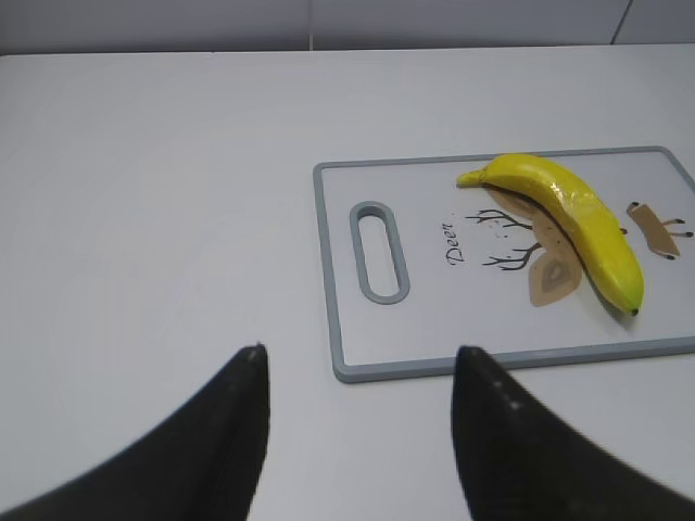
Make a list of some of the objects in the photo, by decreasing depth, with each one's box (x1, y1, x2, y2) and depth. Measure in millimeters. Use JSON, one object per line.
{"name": "yellow banana", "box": [456, 154, 644, 316], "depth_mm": 427}
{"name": "white cutting board", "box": [315, 148, 695, 382], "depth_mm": 420}

